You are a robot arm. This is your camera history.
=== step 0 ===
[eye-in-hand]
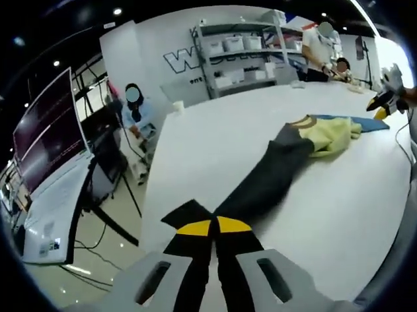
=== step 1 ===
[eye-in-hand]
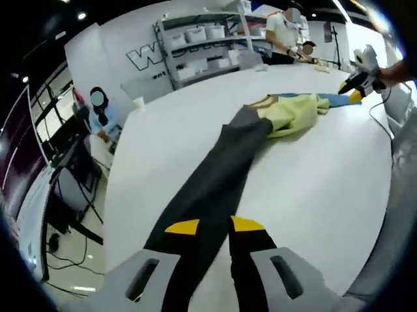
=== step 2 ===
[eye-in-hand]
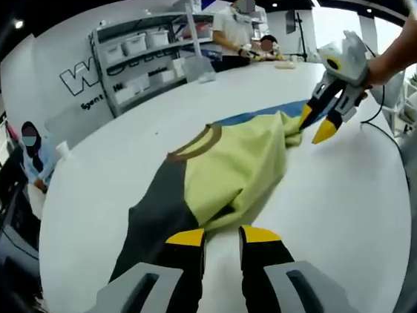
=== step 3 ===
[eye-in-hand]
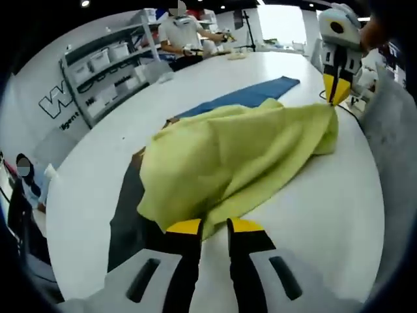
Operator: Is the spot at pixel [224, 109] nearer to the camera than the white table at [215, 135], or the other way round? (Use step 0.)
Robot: white table at [215, 135]
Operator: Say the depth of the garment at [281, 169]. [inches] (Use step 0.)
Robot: 9.2
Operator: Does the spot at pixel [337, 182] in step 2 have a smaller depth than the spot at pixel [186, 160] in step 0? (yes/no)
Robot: Yes
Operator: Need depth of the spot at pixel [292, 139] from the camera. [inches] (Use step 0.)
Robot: 12.5
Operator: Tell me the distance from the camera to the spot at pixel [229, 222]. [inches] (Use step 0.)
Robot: 4.0
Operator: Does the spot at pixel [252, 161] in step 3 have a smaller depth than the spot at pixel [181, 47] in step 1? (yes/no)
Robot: Yes
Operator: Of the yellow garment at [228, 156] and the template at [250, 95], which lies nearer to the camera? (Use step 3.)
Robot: yellow garment
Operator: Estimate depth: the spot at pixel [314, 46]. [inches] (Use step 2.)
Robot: 108.0
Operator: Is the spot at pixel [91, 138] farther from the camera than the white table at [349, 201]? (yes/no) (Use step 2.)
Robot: Yes
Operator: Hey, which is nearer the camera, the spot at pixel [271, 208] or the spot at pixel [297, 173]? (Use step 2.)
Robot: spot at pixel [271, 208]
